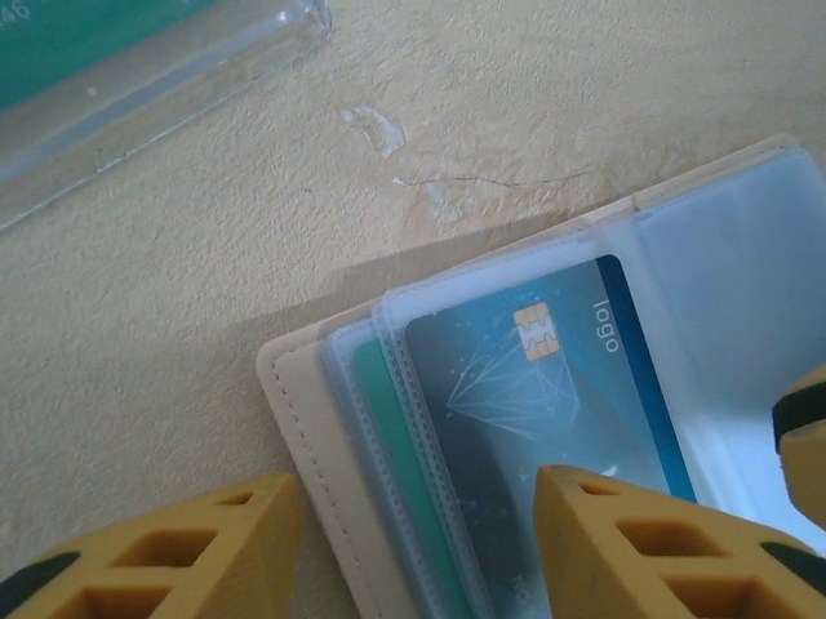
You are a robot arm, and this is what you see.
When the blue credit card at pixel (x=534, y=370) is spotted before the teal card at pixel (x=53, y=39) during a straight side-to-side glance across the photo, toward which side, right or left, is the glance moving?
Left
Swiping on a touchscreen showing this image from the blue credit card at pixel (x=534, y=370) straight over to the teal card at pixel (x=53, y=39), would the swipe go right or left?
Left
